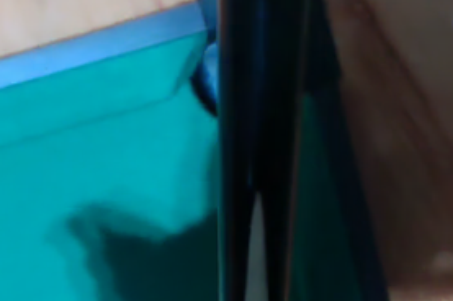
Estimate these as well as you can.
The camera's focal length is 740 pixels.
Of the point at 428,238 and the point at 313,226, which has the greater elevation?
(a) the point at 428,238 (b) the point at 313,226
b
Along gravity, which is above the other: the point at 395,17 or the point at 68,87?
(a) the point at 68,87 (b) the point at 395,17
a
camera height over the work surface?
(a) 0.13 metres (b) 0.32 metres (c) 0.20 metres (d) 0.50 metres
b
